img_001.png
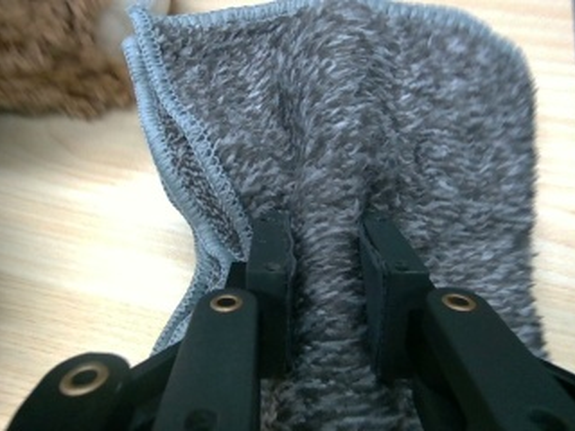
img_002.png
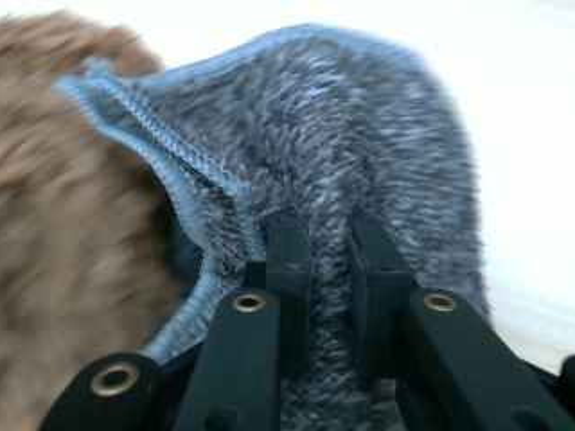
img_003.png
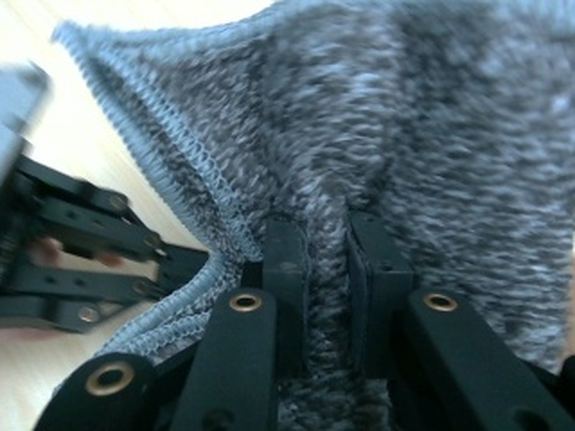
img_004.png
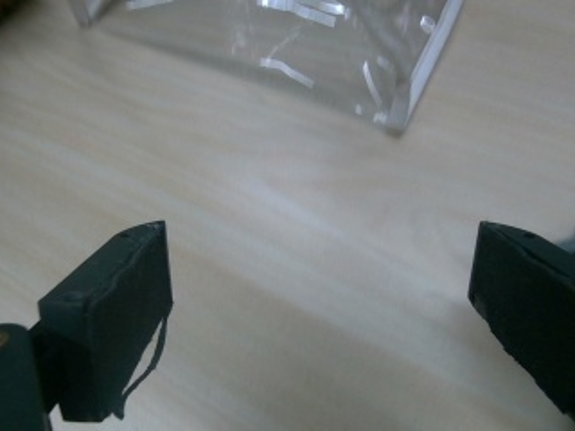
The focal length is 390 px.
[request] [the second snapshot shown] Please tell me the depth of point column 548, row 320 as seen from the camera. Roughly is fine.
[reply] 171 millimetres
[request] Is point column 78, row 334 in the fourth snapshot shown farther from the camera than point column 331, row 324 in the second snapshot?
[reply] no
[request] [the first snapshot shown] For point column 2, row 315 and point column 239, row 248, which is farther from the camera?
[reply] point column 2, row 315
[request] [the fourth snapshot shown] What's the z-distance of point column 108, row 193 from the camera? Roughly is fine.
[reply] 205 millimetres
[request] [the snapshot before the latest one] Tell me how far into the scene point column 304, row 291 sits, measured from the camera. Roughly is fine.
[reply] 79 millimetres
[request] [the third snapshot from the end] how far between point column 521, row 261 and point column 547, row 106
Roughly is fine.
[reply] 90 millimetres
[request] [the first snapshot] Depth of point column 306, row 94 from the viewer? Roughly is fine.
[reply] 100 millimetres
